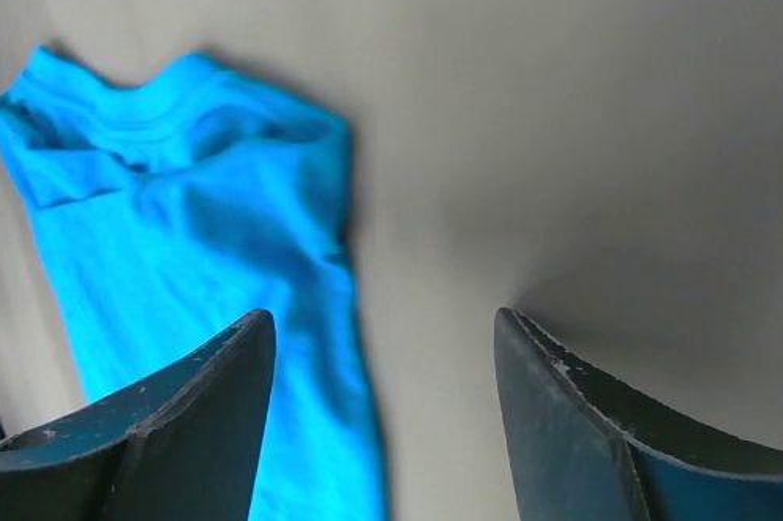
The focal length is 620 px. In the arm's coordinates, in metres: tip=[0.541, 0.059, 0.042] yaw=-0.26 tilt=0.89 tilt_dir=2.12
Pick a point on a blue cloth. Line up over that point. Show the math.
Blue cloth: at (187, 196)
Going straight down, the gripper lands at: (442, 293)
Error right in the picture: about -0.095 m
Error up in the picture: about 0.014 m
Picture right, in the arm's axes = (cos(yaw), sin(yaw)) = (cos(-0.26), sin(-0.26)) = (0.966, -0.257)
Picture up, in the arm's axes = (-sin(yaw), cos(yaw)) = (0.257, 0.966)
Move = error right * picture right + error up * picture up = -0.095 * (0.966, -0.257) + 0.014 * (0.257, 0.966) = (-0.088, 0.038) m
Target = tip + move = (0.541, 0.059) + (-0.088, 0.038) = (0.453, 0.097) m
Distance to move = sqrt((-0.088)^2 + 0.038^2) = 0.096 m
Lined up before the move (within 0.02 m)? 0.096 >= 0.02, so no
